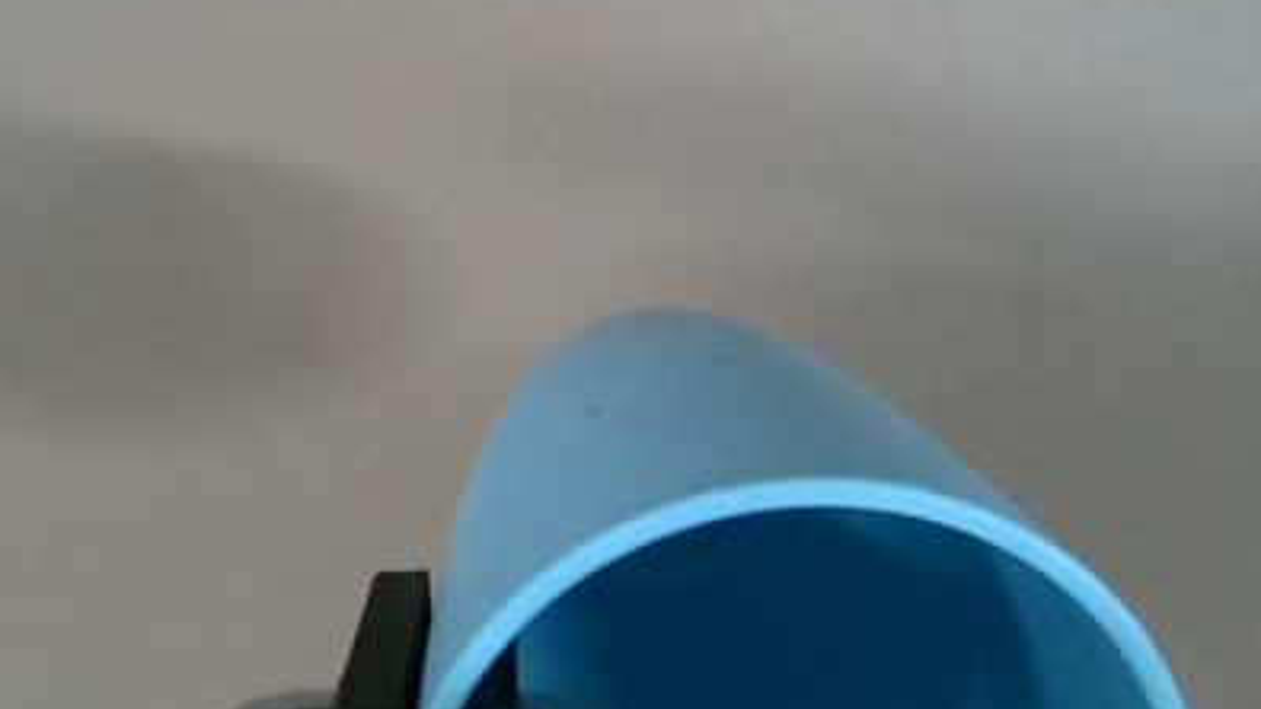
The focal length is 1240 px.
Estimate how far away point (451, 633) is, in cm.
12.6
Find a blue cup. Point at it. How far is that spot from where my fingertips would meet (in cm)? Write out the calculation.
Where the fingertips would meet: pixel (439, 695), depth: about 16.4 cm
Blue cup: pixel (831, 646), depth: about 18.6 cm
Forward = object depth - fingertip depth = 18.6 - 16.4 = 2.2 cm
Right of the fingertips: about 5.8 cm
Down from the fingertips: about 0.1 cm
Straight-line distance = sqrt(forward^2 + right^2 + down^2) = sqrt(2.2^2 + 5.8^2 + 0.1^2) = 6.2 cm
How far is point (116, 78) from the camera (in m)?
0.31
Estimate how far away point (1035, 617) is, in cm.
14.4
